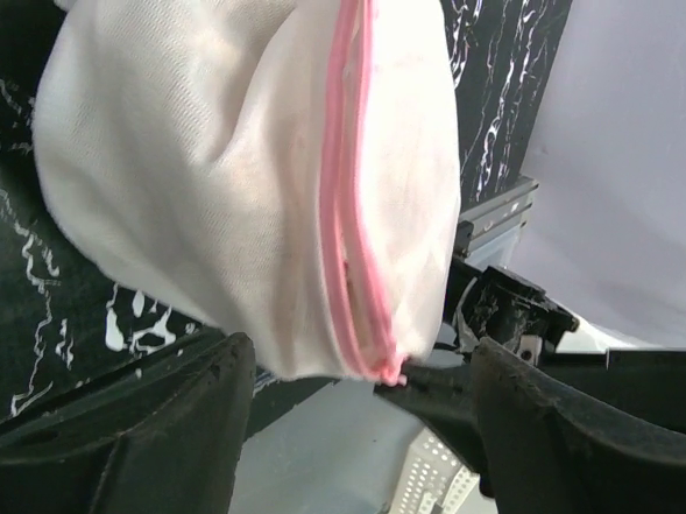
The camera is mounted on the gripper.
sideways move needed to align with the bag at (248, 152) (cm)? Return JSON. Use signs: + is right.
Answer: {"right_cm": -3.0}
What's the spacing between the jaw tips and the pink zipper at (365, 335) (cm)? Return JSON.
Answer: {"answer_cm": 0.9}
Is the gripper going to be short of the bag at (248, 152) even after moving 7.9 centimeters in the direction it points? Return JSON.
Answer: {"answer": false}
